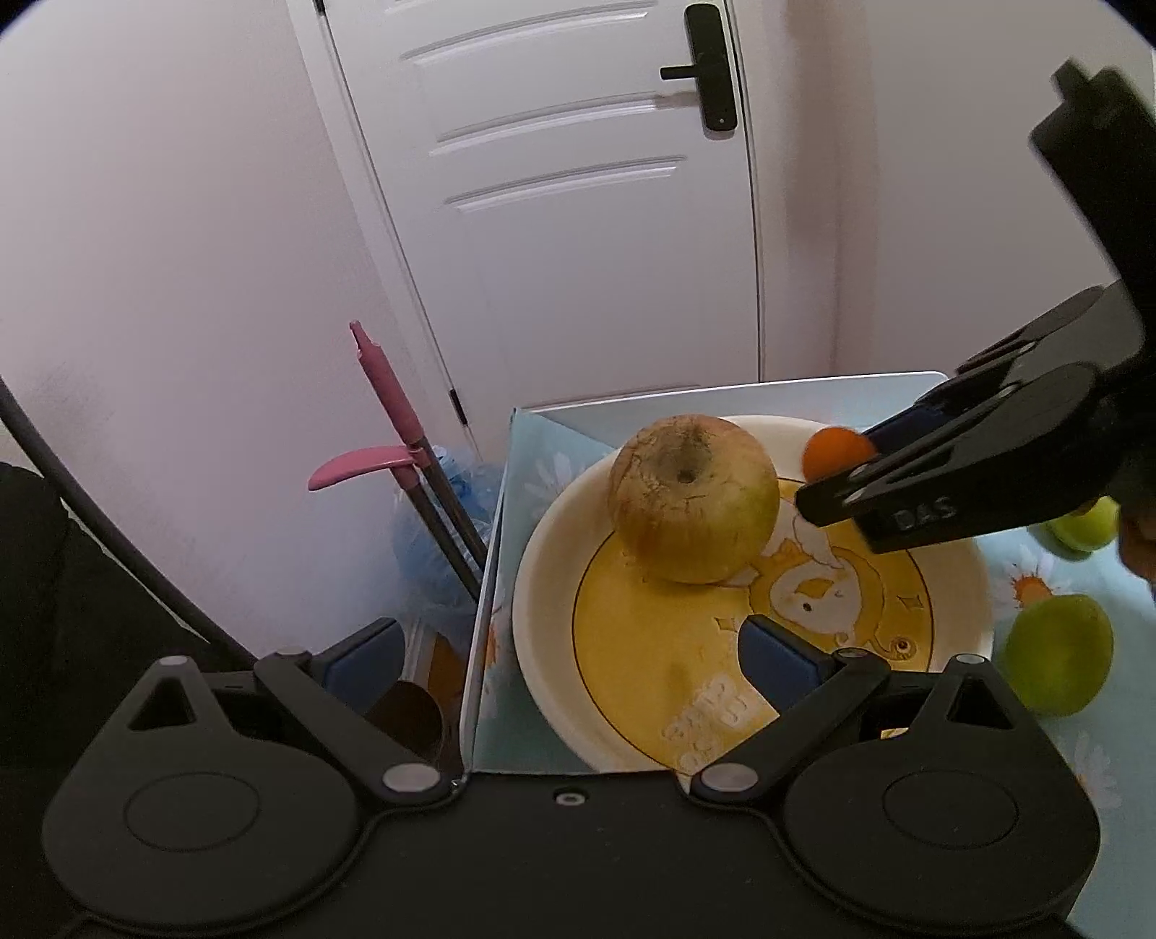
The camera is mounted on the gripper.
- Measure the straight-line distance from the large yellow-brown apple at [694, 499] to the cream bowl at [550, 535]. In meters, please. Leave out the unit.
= 0.070
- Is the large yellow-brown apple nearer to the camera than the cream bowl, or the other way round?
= large yellow-brown apple
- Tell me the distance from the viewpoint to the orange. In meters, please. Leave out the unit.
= 0.194
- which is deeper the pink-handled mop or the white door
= white door
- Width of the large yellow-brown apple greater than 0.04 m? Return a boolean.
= true
